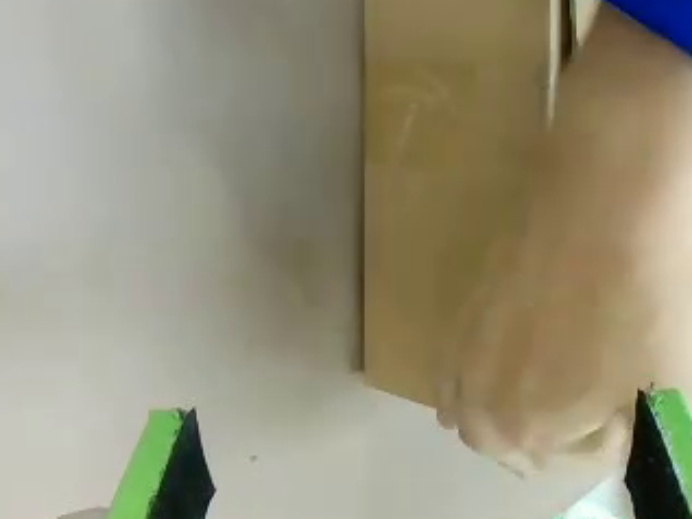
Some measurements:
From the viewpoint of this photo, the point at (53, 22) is 0.252 metres away.
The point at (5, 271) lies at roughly 0.255 metres from the camera.
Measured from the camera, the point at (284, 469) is 0.366 metres away.
